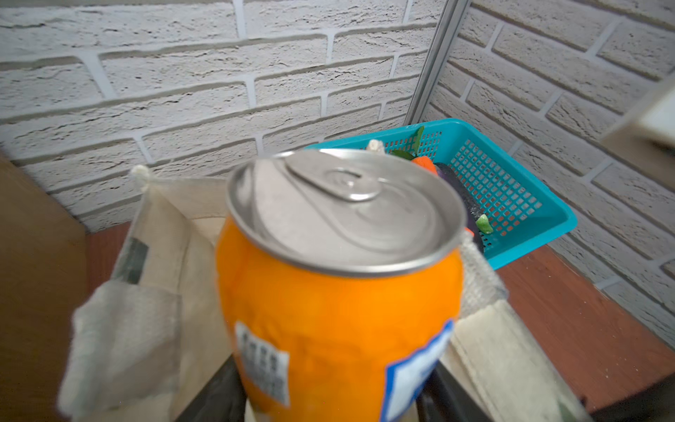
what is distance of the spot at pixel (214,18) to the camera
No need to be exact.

About 30 cm.

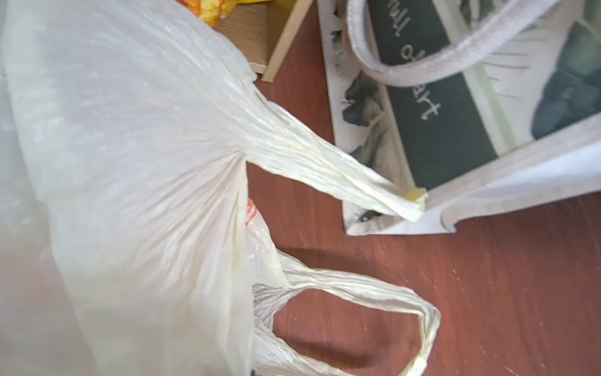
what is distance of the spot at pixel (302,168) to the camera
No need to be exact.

About 16 cm.

